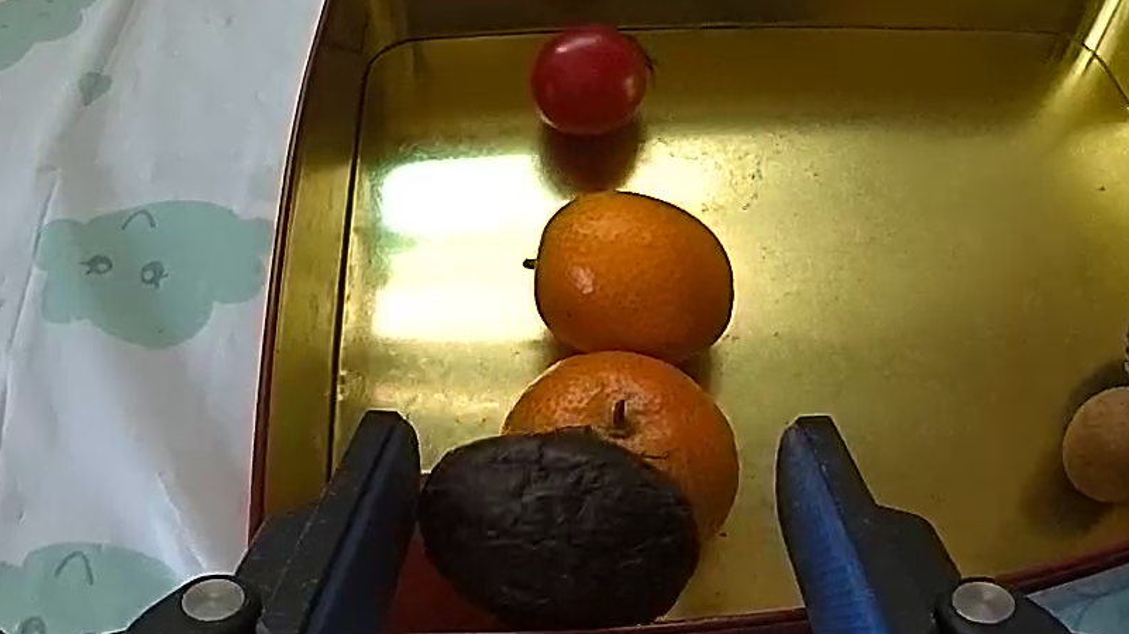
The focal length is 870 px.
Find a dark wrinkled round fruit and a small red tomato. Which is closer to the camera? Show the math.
Dark wrinkled round fruit: at (554, 529), depth: about 10.8 cm
Small red tomato: at (592, 76), depth: about 20.9 cm
Compare the depths: 10.8 < 20.9
Closer: dark wrinkled round fruit
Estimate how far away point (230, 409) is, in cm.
17.2
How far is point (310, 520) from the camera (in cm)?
9.0
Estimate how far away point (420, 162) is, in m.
0.217
